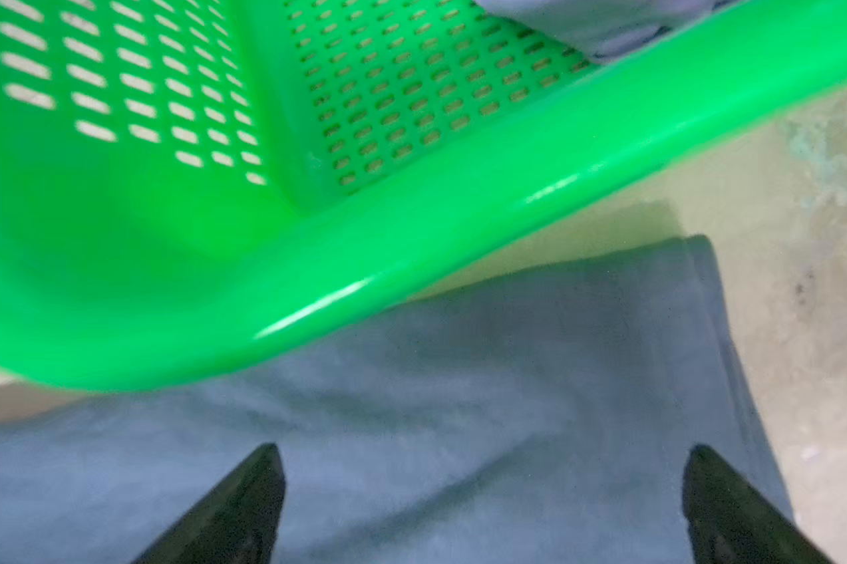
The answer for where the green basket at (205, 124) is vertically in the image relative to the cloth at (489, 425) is up.
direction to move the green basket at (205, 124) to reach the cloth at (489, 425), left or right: right
